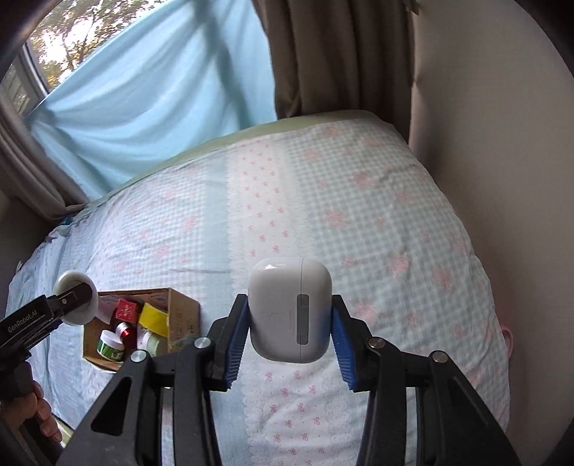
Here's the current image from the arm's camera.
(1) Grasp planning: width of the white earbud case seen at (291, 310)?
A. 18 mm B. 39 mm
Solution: B. 39 mm
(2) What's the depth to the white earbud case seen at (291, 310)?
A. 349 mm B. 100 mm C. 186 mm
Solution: B. 100 mm
